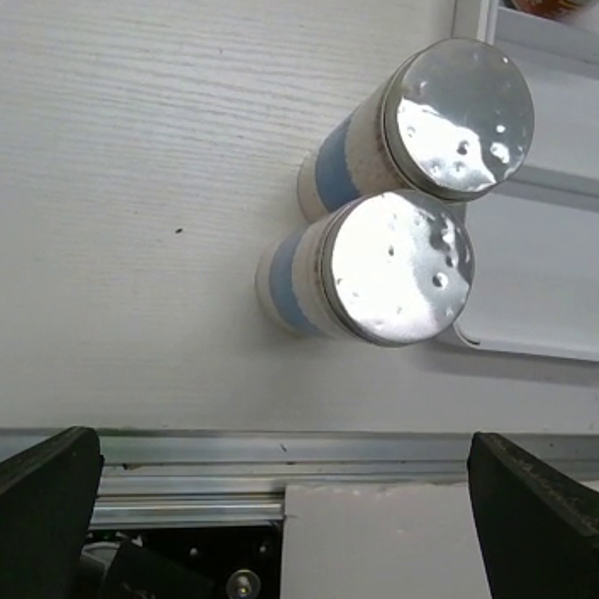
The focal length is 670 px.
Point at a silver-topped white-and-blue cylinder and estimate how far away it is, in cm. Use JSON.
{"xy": [443, 128], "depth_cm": 24.1}
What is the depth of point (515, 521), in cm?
11.5
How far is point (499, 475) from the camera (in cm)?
12.5
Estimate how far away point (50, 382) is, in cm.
35.8
